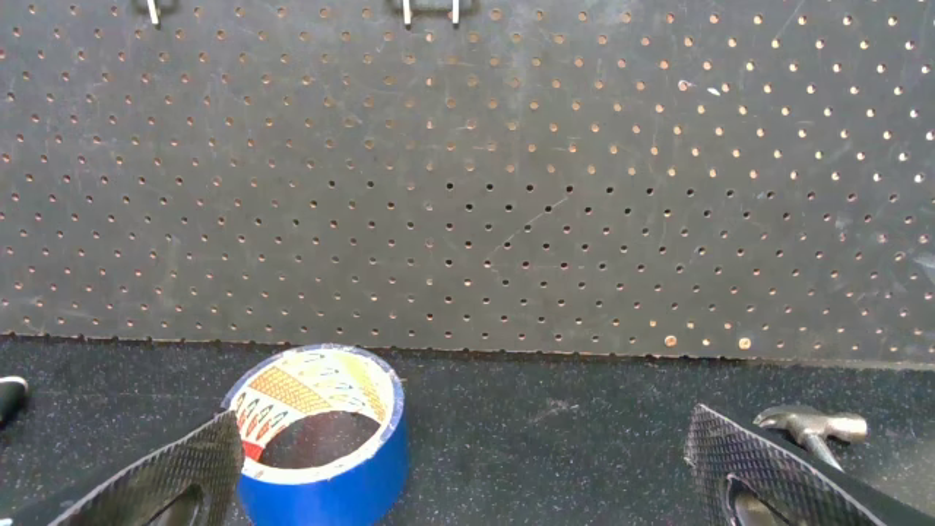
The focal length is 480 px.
> Which side of the gripper, right or left, faces away from the hammer seen at [804, 421] in the camera image? Answer in JSON.
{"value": "left"}
> After a horizontal mirror of the image, is the hammer seen at [804, 421] found to the left or right of the tape roll seen at [329, 379]? Answer in JSON.
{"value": "left"}
